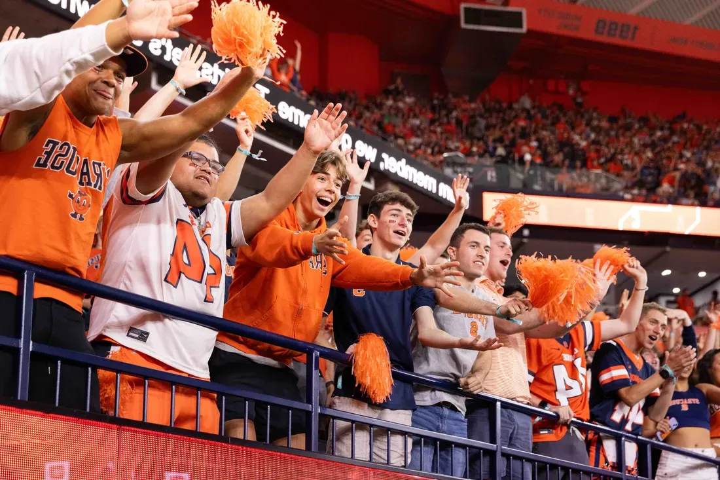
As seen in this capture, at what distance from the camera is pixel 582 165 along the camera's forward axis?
62.6 ft

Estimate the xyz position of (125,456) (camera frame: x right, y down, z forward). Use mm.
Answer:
(-629, 579, 2307)

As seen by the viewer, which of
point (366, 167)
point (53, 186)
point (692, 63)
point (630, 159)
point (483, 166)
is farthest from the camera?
point (692, 63)

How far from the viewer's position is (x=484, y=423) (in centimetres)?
402

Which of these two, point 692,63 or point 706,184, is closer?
point 706,184

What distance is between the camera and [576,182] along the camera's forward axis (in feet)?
50.5

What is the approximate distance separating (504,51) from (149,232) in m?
18.6

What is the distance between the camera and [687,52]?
75.0 ft

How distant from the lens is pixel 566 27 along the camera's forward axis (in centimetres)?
2152

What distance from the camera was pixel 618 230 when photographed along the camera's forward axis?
16047 millimetres

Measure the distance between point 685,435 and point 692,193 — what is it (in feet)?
38.9

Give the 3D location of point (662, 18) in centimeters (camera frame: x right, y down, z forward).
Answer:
(870, -638, 2473)

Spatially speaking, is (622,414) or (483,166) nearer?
(622,414)

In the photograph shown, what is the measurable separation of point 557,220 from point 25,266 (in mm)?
13880

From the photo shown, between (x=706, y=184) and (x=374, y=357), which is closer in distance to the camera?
(x=374, y=357)

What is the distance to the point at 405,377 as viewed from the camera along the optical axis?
350 centimetres

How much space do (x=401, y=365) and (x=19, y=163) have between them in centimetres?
190

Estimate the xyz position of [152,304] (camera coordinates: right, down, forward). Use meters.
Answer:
(-0.61, 0.19, 2.54)

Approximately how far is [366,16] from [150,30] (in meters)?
18.2

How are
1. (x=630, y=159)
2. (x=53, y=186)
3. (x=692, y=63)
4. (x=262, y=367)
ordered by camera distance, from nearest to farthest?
1. (x=53, y=186)
2. (x=262, y=367)
3. (x=630, y=159)
4. (x=692, y=63)

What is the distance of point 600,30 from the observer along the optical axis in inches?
869

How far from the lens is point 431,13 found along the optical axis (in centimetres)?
1983

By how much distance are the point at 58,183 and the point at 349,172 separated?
80.1 inches
